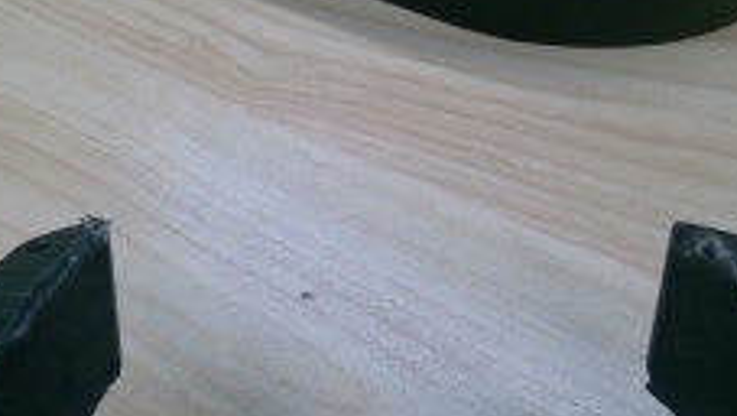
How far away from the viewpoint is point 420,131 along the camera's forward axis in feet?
0.51

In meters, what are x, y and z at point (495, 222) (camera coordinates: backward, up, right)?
(-0.142, -0.003, 0.025)

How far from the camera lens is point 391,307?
5.11 inches

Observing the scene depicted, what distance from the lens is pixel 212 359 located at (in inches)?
4.81

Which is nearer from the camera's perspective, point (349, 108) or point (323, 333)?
point (323, 333)

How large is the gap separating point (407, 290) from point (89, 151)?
74 mm

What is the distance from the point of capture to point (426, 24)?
175 millimetres

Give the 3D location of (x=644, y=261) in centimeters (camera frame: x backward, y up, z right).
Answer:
(-13.8, -1.0, 5.3)

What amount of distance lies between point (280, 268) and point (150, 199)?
3.1cm

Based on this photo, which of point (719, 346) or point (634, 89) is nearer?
point (719, 346)

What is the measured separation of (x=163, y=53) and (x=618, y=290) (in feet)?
0.37

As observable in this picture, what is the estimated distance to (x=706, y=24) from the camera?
17.3cm

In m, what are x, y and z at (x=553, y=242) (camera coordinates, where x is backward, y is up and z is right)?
(-0.140, -0.007, 0.036)

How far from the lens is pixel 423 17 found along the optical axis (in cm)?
17.7

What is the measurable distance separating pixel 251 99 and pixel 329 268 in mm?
47

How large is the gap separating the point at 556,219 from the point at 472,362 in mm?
37

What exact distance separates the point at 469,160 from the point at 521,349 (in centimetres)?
4.3

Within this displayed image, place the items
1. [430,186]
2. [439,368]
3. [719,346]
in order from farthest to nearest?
[430,186] → [439,368] → [719,346]

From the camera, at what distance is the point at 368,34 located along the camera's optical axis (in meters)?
0.17

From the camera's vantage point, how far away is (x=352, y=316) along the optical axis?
0.13 meters

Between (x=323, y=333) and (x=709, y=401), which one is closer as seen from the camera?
(x=709, y=401)

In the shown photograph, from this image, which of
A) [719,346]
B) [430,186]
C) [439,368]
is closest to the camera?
[719,346]

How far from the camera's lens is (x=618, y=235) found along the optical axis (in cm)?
14.2
